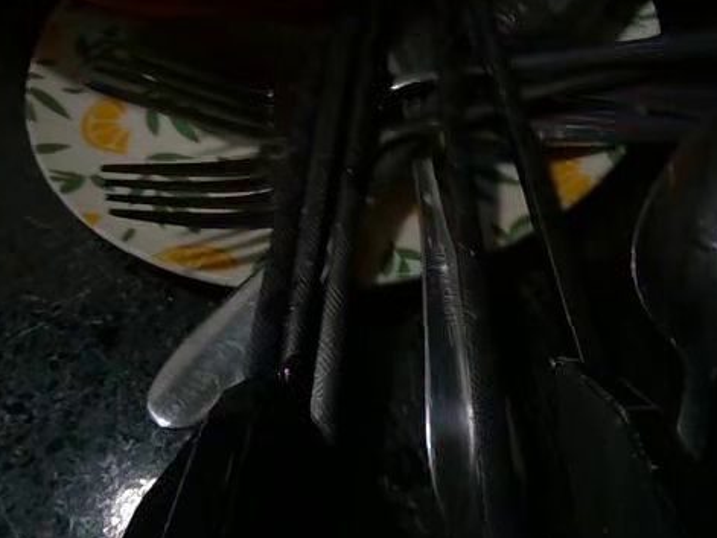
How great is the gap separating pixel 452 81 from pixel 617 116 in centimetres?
4.0

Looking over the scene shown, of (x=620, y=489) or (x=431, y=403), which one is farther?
(x=431, y=403)

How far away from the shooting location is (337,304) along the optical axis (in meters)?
0.122

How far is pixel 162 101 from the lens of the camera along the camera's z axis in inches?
6.83

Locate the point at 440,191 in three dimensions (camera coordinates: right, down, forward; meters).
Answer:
(0.018, -0.017, 0.134)

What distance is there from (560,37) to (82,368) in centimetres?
14.2

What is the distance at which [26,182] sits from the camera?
0.549 ft

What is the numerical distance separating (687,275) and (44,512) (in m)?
0.138

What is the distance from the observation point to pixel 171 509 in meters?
0.072

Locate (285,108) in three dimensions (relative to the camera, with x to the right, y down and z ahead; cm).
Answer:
(-1.9, -4.2, 16.4)

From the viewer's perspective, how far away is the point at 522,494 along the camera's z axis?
0.334ft

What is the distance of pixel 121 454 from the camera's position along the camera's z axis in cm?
12.3

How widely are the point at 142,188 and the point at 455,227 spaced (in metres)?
0.081

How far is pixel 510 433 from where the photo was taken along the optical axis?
106 mm

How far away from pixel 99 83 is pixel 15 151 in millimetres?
30

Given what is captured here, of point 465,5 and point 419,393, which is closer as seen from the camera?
point 419,393

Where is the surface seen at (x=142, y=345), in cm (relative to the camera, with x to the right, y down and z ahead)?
(-4.7, 1.7, 13.5)

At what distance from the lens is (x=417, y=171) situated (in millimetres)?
139

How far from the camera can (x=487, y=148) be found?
143mm

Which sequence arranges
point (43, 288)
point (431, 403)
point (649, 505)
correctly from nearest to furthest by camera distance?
1. point (649, 505)
2. point (431, 403)
3. point (43, 288)

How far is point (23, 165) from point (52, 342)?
0.197 ft

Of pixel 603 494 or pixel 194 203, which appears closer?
pixel 603 494

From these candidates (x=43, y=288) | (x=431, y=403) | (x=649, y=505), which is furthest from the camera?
(x=43, y=288)
